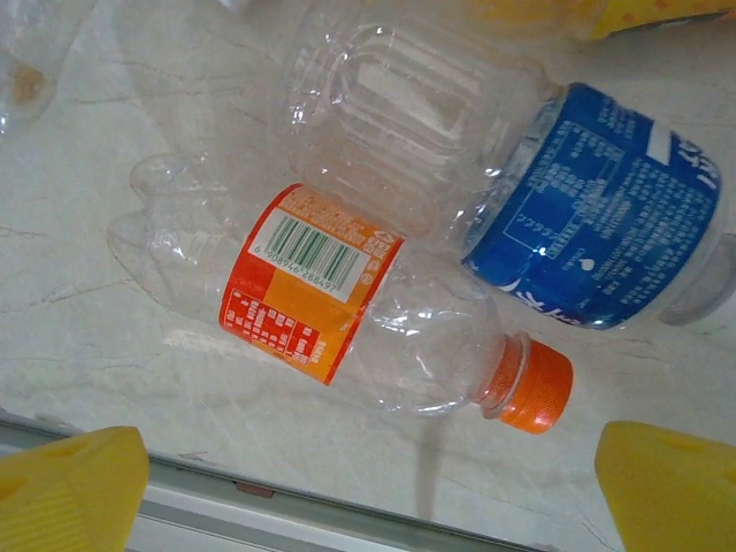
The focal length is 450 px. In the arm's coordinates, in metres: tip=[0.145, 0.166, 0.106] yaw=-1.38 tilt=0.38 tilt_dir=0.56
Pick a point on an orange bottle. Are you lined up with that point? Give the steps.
Orange bottle: at (344, 294)
Spot straight below the gripper: (390, 376)
Error right in the picture ≈ -0.012 m
Error up in the picture ≈ 0.027 m
Picture right, in the arm's axes = (cos(yaw), sin(yaw)) = (cos(-1.38), sin(-1.38)) = (0.190, -0.982)
Picture up, in the arm's axes = (-sin(yaw), cos(yaw)) = (0.982, 0.190)
Move = error right × picture right + error up × picture up = -0.012 × (0.190, -0.982) + 0.027 × (0.982, 0.190) = (0.024, 0.017) m
Target = tip + move = (0.145, 0.166) + (0.024, 0.017) = (0.169, 0.183) m
Distance to move = √(0.024² + 0.017²) = 0.029 m
Lined up (within 0.02 m)? 0.029 ≥ 0.02, so no
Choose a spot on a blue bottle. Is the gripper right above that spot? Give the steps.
Blue bottle: at (598, 217)
Spot straight below the gripper: (390, 376)
Error right in the picture ≈ 0.054 m
Error up in the picture ≈ 0.048 m
Picture right, in the arm's axes = (cos(yaw), sin(yaw)) = (cos(-1.38), sin(-1.38)) = (0.190, -0.982)
Picture up, in the arm's axes = (-sin(yaw), cos(yaw)) = (0.982, 0.190)
Move = error right × picture right + error up × picture up = 0.054 × (0.190, -0.982) + 0.048 × (0.982, 0.190) = (0.057, -0.044) m
Target = tip + move = (0.145, 0.166) + (0.057, -0.044) = (0.202, 0.122) m
Distance to move = √(0.057² + (-0.044)²) = 0.072 m
Lined up (within 0.02 m)? 0.072 ≥ 0.02, so no
